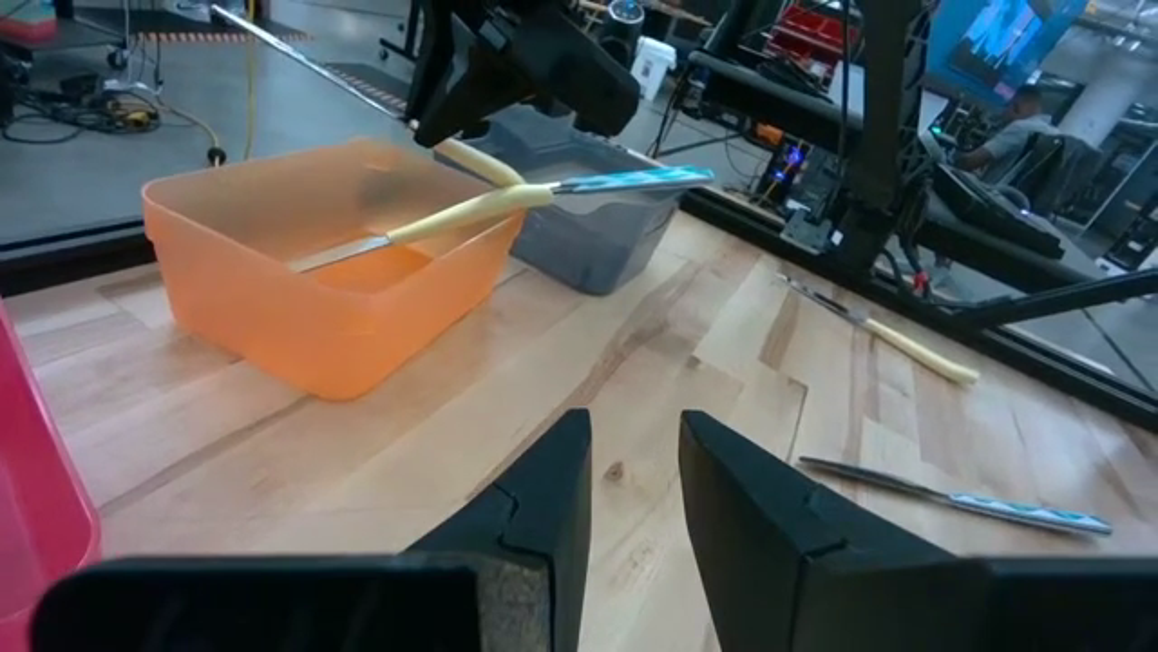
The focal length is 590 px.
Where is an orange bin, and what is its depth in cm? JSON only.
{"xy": [328, 325], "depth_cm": 25.2}
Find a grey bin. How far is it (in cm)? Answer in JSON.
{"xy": [588, 238], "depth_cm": 44.3}
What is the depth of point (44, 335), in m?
0.26
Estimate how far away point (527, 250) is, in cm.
46.8
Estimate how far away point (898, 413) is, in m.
0.46
